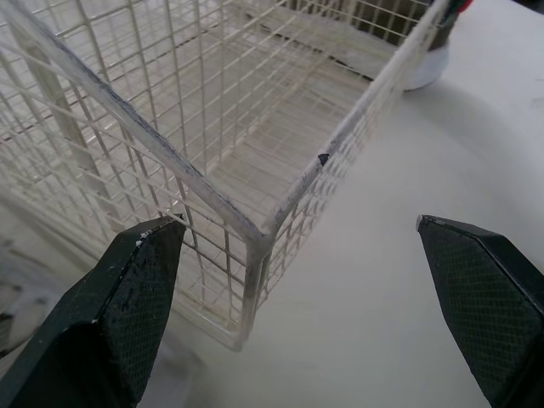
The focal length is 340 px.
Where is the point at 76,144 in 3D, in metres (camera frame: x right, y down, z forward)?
(-0.063, -0.019, 0.106)

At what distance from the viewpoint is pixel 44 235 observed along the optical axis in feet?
0.634

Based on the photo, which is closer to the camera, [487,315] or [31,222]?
[487,315]

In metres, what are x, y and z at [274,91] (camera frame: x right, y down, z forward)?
(0.001, -0.104, 0.311)

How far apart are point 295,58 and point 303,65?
0.040ft

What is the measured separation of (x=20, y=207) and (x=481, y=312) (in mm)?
236

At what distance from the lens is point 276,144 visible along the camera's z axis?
10.75 inches

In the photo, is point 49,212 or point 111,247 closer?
point 111,247

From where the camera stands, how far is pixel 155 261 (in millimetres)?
76

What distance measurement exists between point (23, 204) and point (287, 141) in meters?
0.188

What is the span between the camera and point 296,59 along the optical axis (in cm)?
34.4

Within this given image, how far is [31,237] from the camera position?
191 mm

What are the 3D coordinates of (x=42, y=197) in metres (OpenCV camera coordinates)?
(-0.134, -0.003, 0.191)

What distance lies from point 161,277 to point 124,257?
0.016 m

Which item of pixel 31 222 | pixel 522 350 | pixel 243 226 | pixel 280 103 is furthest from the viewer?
pixel 280 103

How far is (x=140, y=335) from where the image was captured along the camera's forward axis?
0.067 metres

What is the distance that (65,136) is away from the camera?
107 mm

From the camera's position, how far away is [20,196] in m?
0.200

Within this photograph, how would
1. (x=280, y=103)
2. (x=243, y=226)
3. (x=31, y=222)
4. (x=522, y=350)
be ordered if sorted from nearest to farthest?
(x=522, y=350) < (x=243, y=226) < (x=31, y=222) < (x=280, y=103)

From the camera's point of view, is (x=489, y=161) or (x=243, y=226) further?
(x=489, y=161)

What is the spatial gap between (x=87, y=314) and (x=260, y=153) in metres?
0.219

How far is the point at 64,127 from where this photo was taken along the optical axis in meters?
0.105

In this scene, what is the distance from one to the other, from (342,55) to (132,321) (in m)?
0.351
